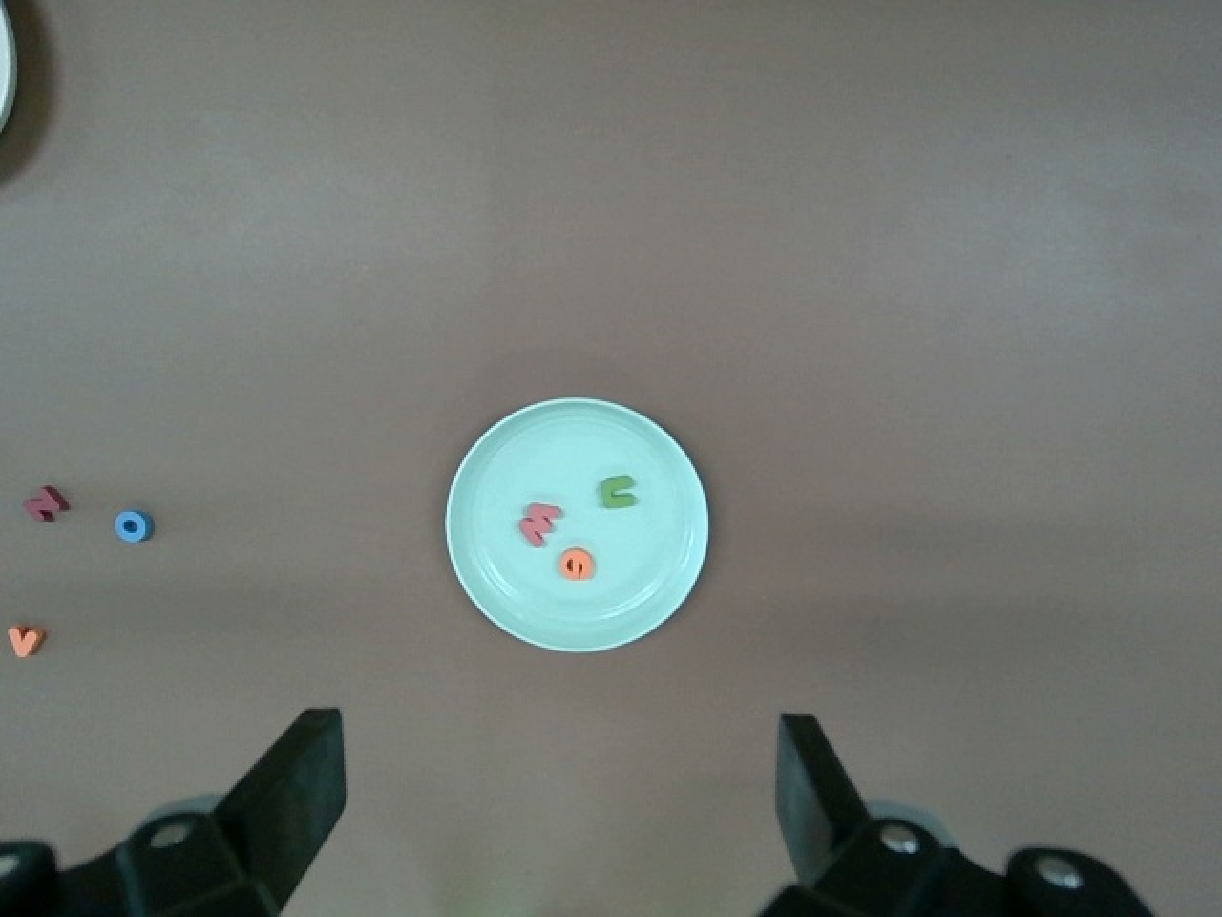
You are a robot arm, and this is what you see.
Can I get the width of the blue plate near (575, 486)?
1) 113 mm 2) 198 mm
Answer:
2)
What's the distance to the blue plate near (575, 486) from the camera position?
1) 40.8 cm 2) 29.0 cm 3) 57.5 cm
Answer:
3)
